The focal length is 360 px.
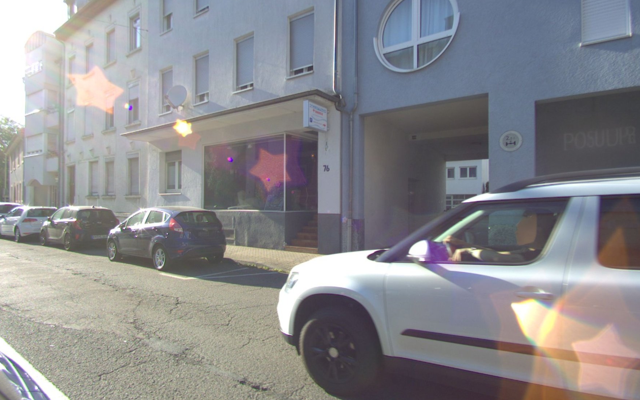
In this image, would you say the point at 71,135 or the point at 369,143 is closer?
the point at 369,143

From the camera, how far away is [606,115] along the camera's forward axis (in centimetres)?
786

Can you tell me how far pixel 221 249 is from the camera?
8835 mm

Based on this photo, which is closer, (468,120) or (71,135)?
(468,120)

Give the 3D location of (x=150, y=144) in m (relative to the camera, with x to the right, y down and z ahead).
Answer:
(-6.84, -2.20, 14.39)

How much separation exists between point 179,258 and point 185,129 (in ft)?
18.5

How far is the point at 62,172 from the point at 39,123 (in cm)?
461

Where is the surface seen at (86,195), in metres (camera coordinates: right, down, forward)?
(-12.57, -0.25, 19.08)

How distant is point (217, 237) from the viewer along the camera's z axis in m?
8.76

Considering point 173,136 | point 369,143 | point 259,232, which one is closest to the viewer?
point 369,143

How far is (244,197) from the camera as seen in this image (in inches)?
615

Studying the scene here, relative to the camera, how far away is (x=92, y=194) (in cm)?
1900

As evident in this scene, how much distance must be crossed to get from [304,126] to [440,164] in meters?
10.7

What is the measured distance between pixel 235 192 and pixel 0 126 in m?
71.4

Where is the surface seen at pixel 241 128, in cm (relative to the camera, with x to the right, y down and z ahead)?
(-258, -230, 1180)

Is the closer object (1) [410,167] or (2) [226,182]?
(2) [226,182]

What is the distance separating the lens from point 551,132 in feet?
27.6

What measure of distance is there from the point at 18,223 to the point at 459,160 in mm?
20493

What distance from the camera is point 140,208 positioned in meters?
15.6

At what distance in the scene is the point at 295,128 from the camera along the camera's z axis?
1044cm

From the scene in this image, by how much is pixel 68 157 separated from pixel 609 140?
80.1 feet

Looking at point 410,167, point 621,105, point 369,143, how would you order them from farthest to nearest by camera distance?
point 410,167, point 369,143, point 621,105

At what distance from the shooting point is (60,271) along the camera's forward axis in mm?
8958
